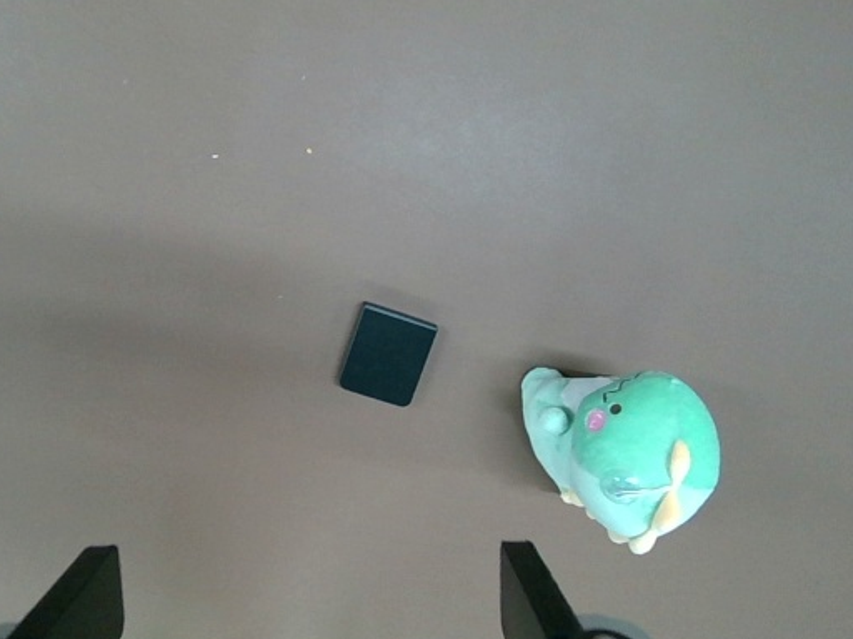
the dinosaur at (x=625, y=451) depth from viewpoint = 452mm
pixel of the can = Not visible
